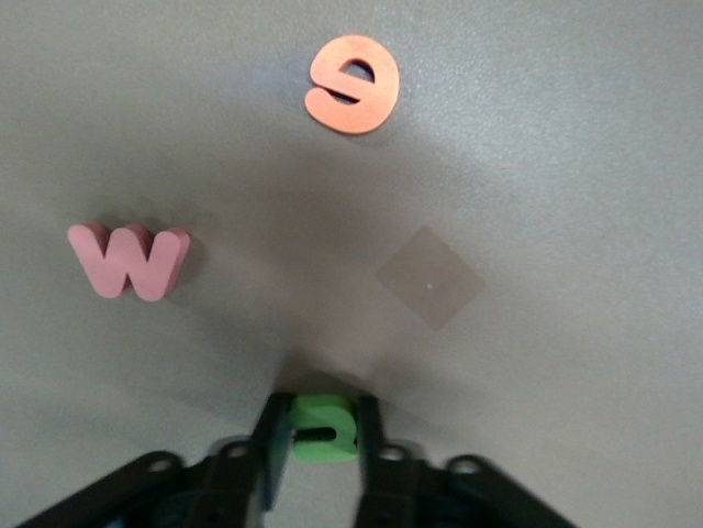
the point at column 459, row 336–the point at column 323, row 215 distance (centimetres) = 6.2
the point at column 605, row 58 camera depth (centimetres) = 12.1
farther one between the point at column 378, row 466 and the point at column 185, row 304 = point at column 185, row 304
the point at column 459, row 336 range from camera (centimetres) = 14.6
depth at the point at column 253, row 151 (centimetres) = 13.1
depth at the point at column 428, row 371 (centimetres) = 15.0
